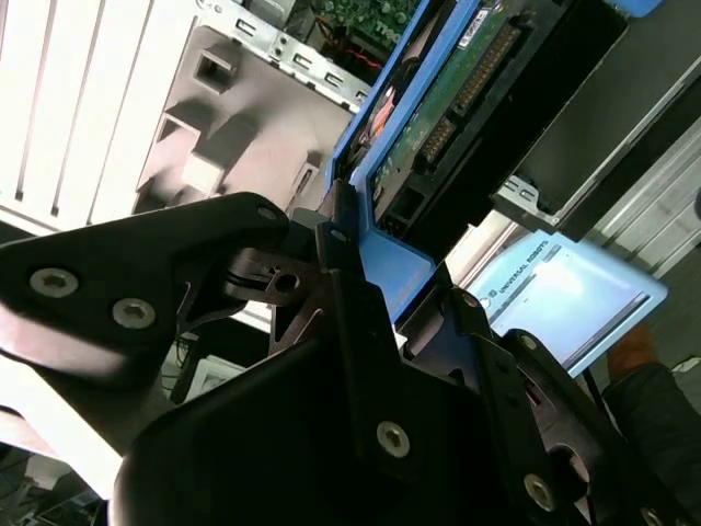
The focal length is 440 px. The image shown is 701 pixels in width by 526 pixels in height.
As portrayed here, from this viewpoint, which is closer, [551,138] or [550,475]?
[550,475]

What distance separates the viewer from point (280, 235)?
111 millimetres

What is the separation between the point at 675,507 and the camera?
9.0 centimetres

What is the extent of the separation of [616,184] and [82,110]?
497 mm

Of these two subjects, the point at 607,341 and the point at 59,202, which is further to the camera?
the point at 607,341

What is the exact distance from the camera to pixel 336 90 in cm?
27.3

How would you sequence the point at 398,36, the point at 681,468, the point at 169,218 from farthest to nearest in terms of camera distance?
the point at 681,468
the point at 398,36
the point at 169,218

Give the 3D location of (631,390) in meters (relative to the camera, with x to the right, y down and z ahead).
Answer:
(0.684, 0.318, 1.040)

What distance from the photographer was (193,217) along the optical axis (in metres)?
0.097

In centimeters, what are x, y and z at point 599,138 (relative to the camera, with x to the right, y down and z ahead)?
(19.0, -9.2, 32.6)

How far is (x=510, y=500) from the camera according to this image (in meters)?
0.069

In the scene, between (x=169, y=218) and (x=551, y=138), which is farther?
(x=551, y=138)

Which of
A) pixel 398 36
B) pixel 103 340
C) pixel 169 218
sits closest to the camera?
pixel 103 340

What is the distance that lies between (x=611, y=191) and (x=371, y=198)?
0.241 meters

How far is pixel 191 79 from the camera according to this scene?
42.4cm

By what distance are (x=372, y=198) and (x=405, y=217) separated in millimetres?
18

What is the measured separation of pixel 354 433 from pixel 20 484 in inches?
102.48

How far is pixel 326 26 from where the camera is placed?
329 mm

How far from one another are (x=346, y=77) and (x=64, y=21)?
1.040 ft

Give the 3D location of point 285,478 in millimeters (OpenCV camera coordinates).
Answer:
(-9, 31, 61)

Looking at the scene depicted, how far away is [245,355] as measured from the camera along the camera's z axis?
4.270 ft

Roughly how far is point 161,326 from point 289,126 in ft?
1.329

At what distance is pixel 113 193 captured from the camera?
19.43 inches
